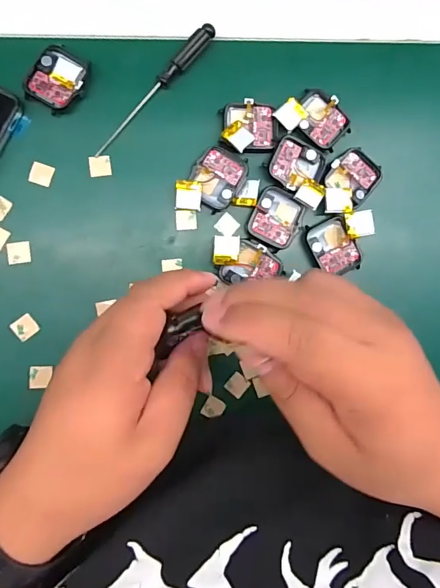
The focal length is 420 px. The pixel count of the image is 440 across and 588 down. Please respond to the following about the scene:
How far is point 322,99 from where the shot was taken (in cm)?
32.0

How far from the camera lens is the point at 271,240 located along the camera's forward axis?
1.059 feet

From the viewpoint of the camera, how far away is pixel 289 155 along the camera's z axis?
317mm

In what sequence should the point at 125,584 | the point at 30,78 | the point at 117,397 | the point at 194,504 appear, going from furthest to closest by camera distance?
the point at 30,78, the point at 194,504, the point at 125,584, the point at 117,397

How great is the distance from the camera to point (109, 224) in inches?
12.70

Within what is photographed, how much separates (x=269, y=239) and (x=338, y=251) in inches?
2.22

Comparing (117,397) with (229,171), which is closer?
(117,397)

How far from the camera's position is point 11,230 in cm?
31.7

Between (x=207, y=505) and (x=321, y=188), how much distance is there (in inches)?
8.92

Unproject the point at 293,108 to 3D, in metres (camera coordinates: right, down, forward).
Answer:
(0.056, -0.144, 0.307)

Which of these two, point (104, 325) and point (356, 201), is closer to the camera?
point (104, 325)

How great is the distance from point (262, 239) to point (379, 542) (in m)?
0.20

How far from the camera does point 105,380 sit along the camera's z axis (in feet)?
0.68

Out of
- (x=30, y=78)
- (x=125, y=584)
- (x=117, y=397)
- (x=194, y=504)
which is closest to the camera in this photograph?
(x=117, y=397)

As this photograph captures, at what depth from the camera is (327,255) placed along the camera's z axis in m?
0.33

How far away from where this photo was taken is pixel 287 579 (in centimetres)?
23.7

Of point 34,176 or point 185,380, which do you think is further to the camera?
point 34,176

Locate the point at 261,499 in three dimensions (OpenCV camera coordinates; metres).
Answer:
(0.026, 0.121, 0.277)

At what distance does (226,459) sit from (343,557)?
88mm

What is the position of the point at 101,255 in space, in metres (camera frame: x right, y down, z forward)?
(-0.088, -0.032, 0.322)

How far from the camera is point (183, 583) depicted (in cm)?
23.6

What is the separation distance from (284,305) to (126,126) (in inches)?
8.22

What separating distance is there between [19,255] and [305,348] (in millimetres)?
236
